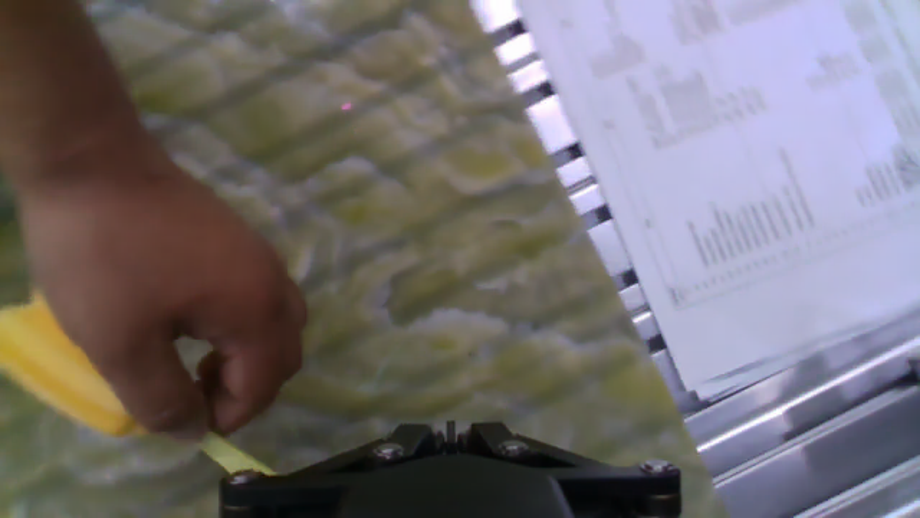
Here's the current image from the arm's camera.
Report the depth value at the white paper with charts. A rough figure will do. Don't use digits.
Thirty-seven centimetres
